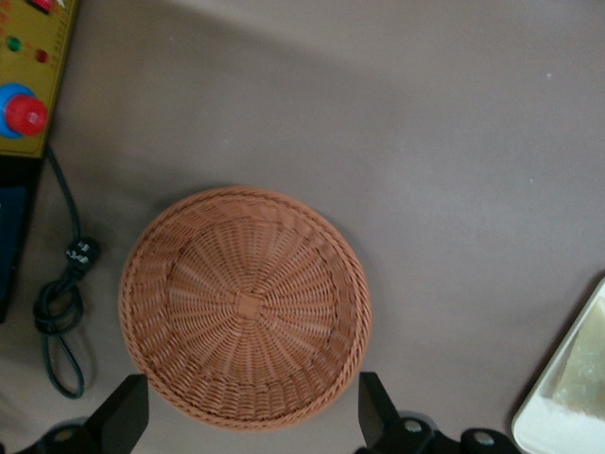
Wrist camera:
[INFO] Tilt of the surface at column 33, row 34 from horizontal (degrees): 88
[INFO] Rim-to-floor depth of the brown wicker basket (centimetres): 3.9
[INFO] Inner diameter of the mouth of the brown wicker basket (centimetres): 27.5
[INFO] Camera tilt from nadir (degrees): 7
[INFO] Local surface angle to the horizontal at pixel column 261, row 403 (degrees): 37
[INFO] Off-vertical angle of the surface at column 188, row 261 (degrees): 85
